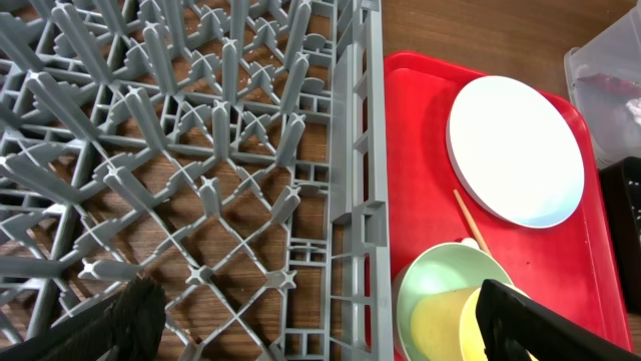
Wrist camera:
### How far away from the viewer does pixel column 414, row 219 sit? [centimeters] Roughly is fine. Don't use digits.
thirty-three centimetres

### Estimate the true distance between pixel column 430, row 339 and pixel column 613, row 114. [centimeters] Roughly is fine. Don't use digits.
thirty-eight centimetres

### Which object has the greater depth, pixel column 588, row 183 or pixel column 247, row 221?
pixel column 588, row 183

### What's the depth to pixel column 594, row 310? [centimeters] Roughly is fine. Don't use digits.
thirty-five centimetres

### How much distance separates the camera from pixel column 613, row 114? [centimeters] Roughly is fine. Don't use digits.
forty centimetres

